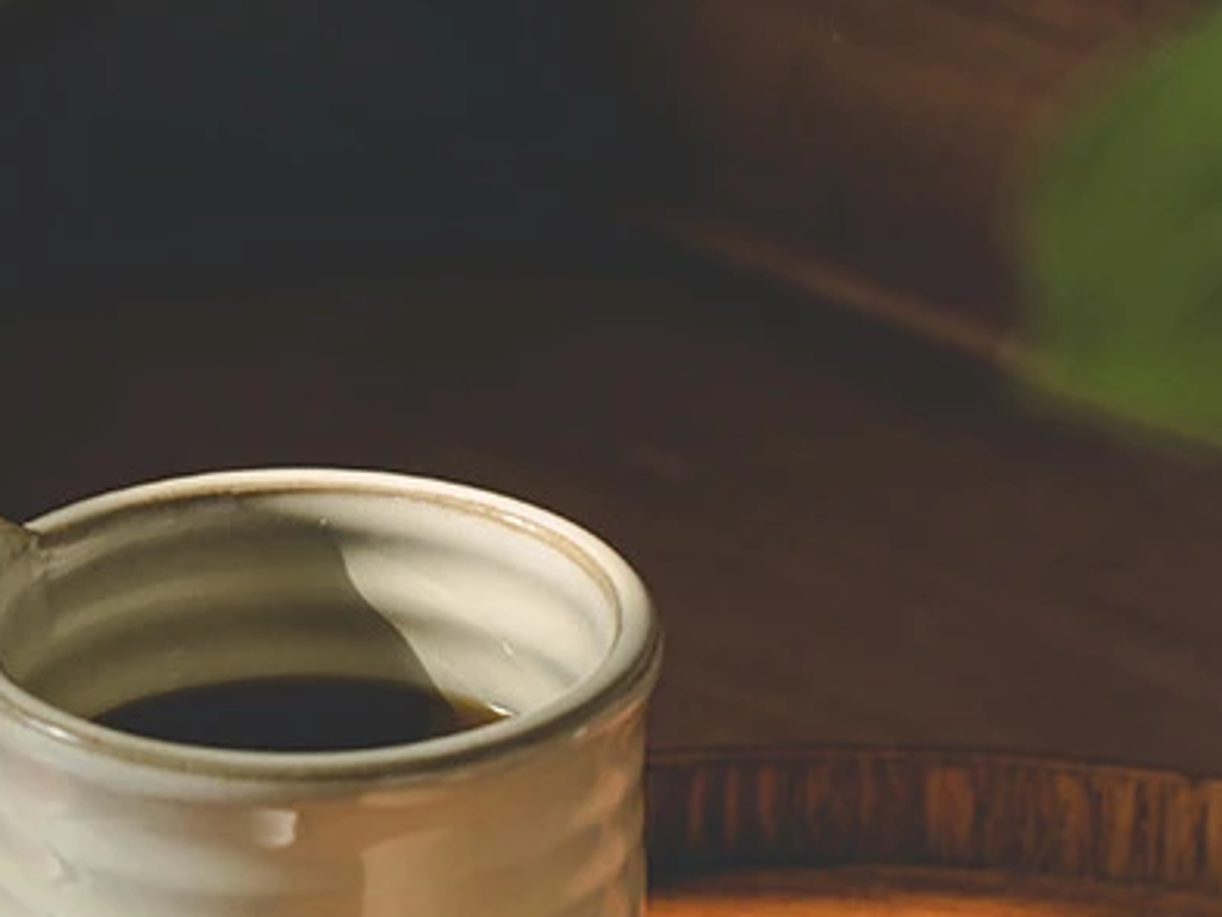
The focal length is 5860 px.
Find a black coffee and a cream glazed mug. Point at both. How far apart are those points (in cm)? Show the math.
Black coffee: at (300, 713), depth ≈ 73.2 cm
Cream glazed mug: at (219, 906), depth ≈ 66.9 cm
Difference in the image plane ≈ 2.6 cm
Depth difference = 73.2 − 66.9 = 6.3 cm
Distance = √(difference in the image plane² + depth difference²) = √(2.6² + 6.3²) = 6.8 cm
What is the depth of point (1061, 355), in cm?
42.9
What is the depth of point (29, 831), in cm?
67.8
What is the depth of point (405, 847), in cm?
66.9
